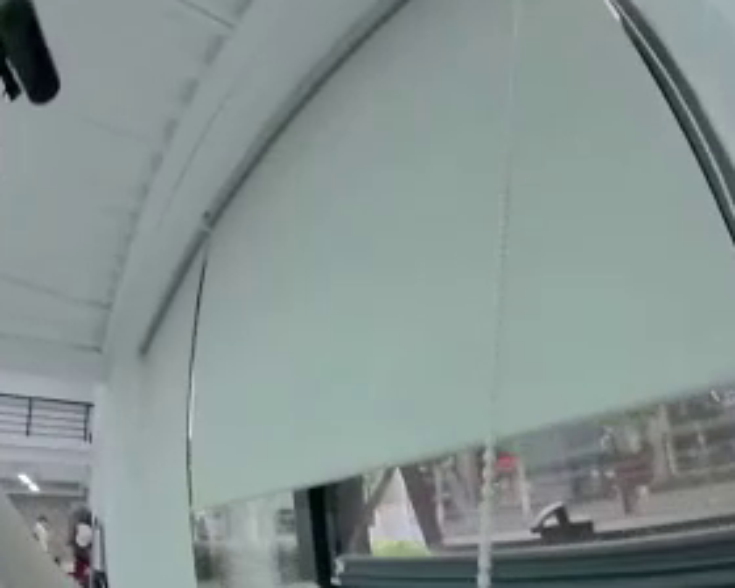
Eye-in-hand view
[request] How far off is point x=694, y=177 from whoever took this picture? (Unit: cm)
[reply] ~36.8cm
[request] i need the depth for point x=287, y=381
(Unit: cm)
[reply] ~93.2cm
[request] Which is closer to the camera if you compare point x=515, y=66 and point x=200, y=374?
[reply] point x=515, y=66
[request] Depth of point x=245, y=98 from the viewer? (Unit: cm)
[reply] ~153.6cm
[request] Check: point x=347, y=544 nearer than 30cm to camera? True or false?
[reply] false
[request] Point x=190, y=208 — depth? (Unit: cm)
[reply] ~198.4cm
